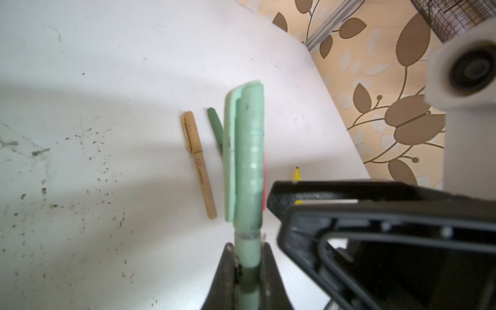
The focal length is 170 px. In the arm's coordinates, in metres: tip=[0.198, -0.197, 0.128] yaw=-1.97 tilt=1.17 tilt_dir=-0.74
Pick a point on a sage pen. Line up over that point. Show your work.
Sage pen: at (247, 239)
Going straight down, the gripper lands at: (177, 263)
Error right in the image ≈ -0.011 m, after correcting for the viewing angle (in raw pixels, the point is right of the landing spot)
Error up in the image ≈ 0.003 m
Image right, in the arm's axes = (cos(yaw), sin(yaw)) = (cos(-1.97), sin(-1.97)) = (-0.389, -0.921)
Image up, in the arm's axes = (-sin(yaw), cos(yaw)) = (0.921, -0.389)
Move = error right × image right + error up × image up = -0.011 × (-0.389, -0.921) + 0.003 × (0.921, -0.389) = (0.007, 0.009) m
New position = tip + move = (0.198, -0.197) + (0.007, 0.009) = (0.205, -0.188) m
Length of the move = √(0.007² + 0.009²) = 0.011 m
Lined up to begin with (within 0.02 m)? 0.011 < 0.02, so yes
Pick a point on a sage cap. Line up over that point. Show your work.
Sage cap: at (245, 150)
Going straight down, the gripper lands at: (177, 263)
Error right in the image ≈ -0.026 m, after correcting for the viewing angle (in raw pixels, the point is right of the landing spot)
Error up in the image ≈ 0.034 m
Image right, in the arm's axes = (cos(yaw), sin(yaw)) = (cos(-1.97), sin(-1.97)) = (-0.389, -0.921)
Image up, in the arm's axes = (-sin(yaw), cos(yaw)) = (0.921, -0.389)
Move = error right × image right + error up × image up = -0.026 × (-0.389, -0.921) + 0.034 × (0.921, -0.389) = (0.041, 0.011) m
New position = tip + move = (0.198, -0.197) + (0.041, 0.011) = (0.239, -0.186) m
Length of the move = √(0.041² + 0.011²) = 0.042 m
Lined up to begin with (within 0.02 m)? 0.042 ≥ 0.02, so no
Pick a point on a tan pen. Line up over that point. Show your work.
Tan pen: at (199, 166)
Going straight down, the gripper lands at: (177, 263)
Error right in the image ≈ 0.002 m
Error up in the image ≈ 0.098 m
Image right, in the arm's axes = (cos(yaw), sin(yaw)) = (cos(-1.97), sin(-1.97)) = (-0.389, -0.921)
Image up, in the arm's axes = (-sin(yaw), cos(yaw)) = (0.921, -0.389)
Move = error right × image right + error up × image up = 0.002 × (-0.389, -0.921) + 0.098 × (0.921, -0.389) = (0.089, -0.040) m
New position = tip + move = (0.198, -0.197) + (0.089, -0.040) = (0.287, -0.237) m
Length of the move = √(0.089² + (-0.040)²) = 0.098 m
Lined up to begin with (within 0.02 m)? 0.098 ≥ 0.02, so no
